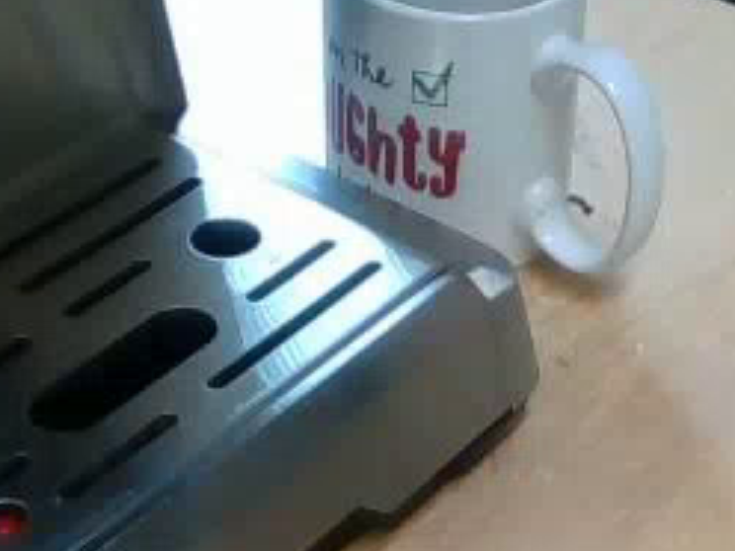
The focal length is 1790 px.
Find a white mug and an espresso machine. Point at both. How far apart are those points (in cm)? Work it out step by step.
White mug: at (449, 146), depth ~ 54.2 cm
Espresso machine: at (16, 383), depth ~ 43.6 cm
Offset across the image ~ 12.1 cm
Depth offset = 54.2 - 43.6 = 10.6 cm
Distance = sqrt(offset across the image**2 + depth offset**2) = sqrt(12.1**2 + 10.6**2) = 16.1 cm
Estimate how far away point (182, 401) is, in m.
0.435
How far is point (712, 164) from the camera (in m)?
0.643
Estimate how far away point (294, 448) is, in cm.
43.4
